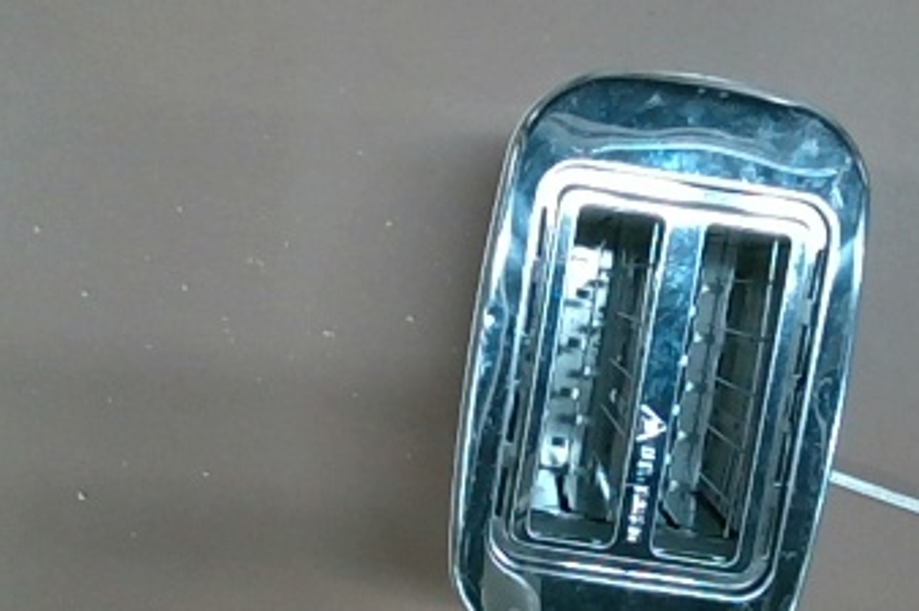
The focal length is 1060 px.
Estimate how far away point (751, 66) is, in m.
0.591
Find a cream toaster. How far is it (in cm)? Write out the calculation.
Pixel: (667, 408)
Edge pixels: (472, 356), (834, 416)
Span in pixels = √((834 − 472)² + (416 − 356)²) = 367 px
Real span ≈ 15.1 cm
Depth = focal length × real span / span in pixels = 1060 × 15.1 / 367 = 43.6 cm
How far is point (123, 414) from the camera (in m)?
0.607
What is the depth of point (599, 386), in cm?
46.7
